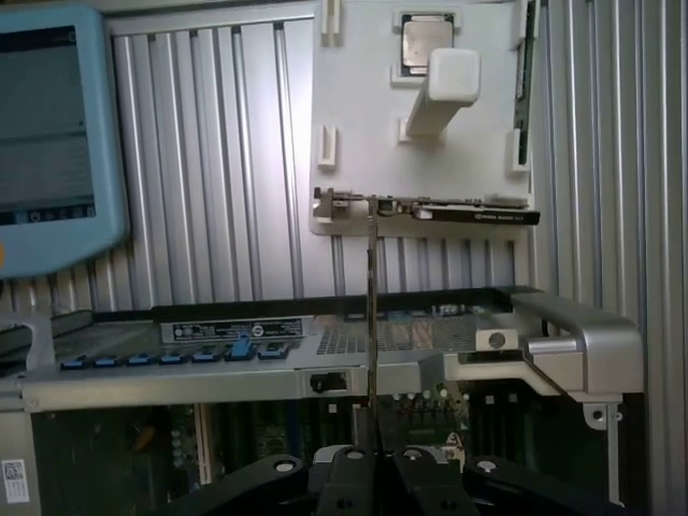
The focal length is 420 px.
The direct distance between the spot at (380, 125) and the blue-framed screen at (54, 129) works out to 29 centimeters.
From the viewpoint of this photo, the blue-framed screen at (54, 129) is 36 centimeters away.
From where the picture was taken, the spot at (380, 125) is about 38 centimeters away.
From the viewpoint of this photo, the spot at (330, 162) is 36 centimeters away.
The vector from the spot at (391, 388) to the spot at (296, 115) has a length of 27 centimeters.
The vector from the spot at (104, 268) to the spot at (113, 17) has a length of 24 centimeters.
